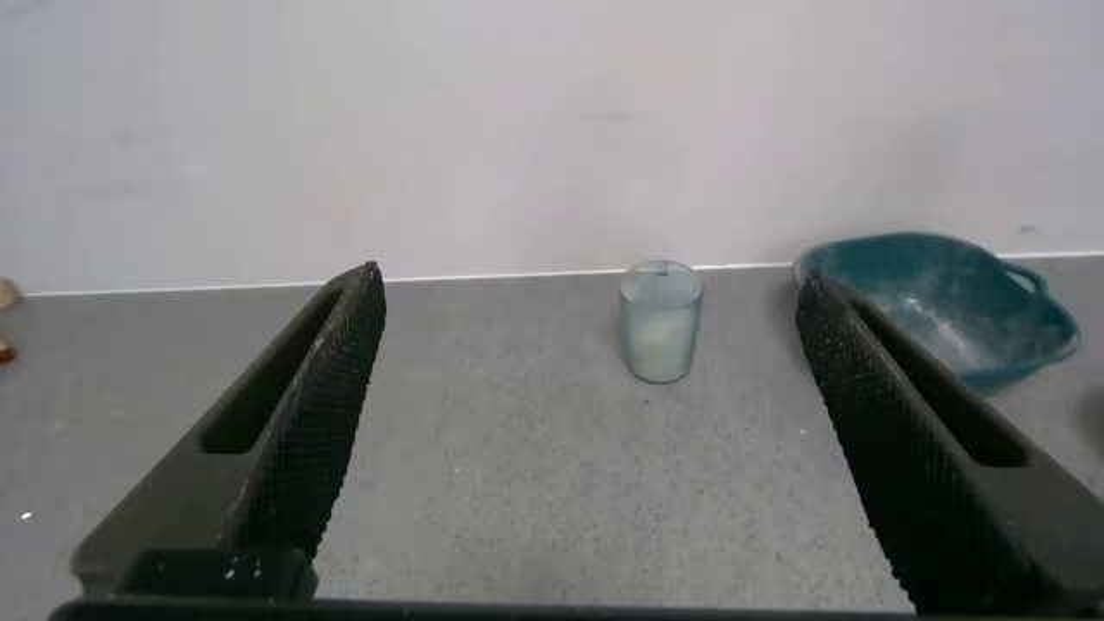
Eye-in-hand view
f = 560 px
Input: What's the distance to the cup at (x=661, y=319) from the camera position? Answer in a sentence.
Output: Looking through the camera, the cup at (x=661, y=319) is about 53.6 centimetres away.
Input: Wider than 4 centimetres? I mean the cup at (x=661, y=319). Reply YES or NO.
Output: YES.
Input: depth of the dish at (x=940, y=306)
Answer in a sentence.
Output: The distance between the lens and the dish at (x=940, y=306) is 60.7 centimetres.
Input: Can u tell how long the cup at (x=661, y=319) is
Answer in a sentence.
Output: In real life, the cup at (x=661, y=319) is about 13.0 centimetres long.
